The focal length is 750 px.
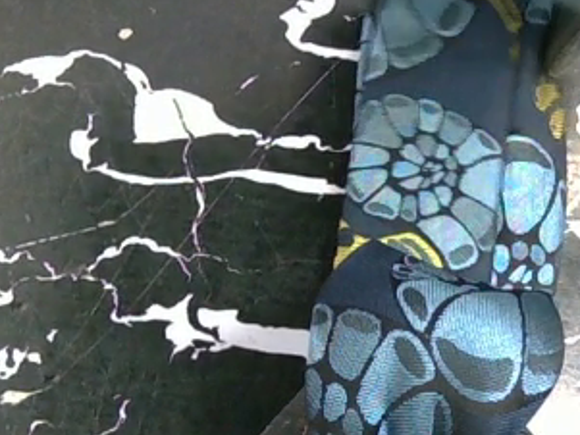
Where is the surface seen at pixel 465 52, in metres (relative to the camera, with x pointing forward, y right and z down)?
(0.164, 0.038, -0.036)

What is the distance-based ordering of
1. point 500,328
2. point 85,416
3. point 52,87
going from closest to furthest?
point 500,328 → point 85,416 → point 52,87

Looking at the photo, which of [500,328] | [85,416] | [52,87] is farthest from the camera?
[52,87]

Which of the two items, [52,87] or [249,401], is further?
[52,87]

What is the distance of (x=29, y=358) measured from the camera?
6.17 inches

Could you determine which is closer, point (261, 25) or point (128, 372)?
point (128, 372)

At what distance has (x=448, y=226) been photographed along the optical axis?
0.152 metres

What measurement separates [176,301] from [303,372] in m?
0.030

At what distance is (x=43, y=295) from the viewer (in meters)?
0.161

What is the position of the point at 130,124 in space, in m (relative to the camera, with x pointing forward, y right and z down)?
(0.175, -0.034, -0.020)

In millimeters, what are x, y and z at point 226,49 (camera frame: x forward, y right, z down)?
(181, -13, -38)

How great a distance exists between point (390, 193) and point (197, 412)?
59 millimetres

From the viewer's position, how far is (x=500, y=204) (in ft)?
0.506

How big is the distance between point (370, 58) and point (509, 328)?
3.19 inches

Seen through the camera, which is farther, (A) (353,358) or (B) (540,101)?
(B) (540,101)

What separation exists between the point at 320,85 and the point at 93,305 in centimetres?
6.9

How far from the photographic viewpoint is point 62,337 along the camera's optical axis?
6.22 inches

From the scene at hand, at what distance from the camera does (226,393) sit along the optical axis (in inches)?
6.03

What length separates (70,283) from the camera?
162 millimetres

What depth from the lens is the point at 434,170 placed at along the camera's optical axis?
0.156 m

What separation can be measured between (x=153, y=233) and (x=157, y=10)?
2.11 inches

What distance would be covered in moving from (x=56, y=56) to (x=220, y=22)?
36mm

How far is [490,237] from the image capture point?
0.150 metres
